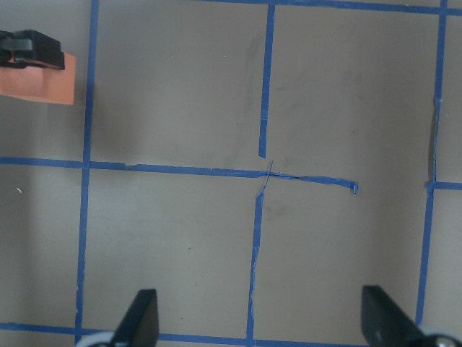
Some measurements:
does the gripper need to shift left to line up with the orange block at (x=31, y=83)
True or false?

True.

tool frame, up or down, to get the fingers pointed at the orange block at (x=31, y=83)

Move up.

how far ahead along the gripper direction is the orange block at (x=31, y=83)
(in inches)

I'd say 8.3 in.

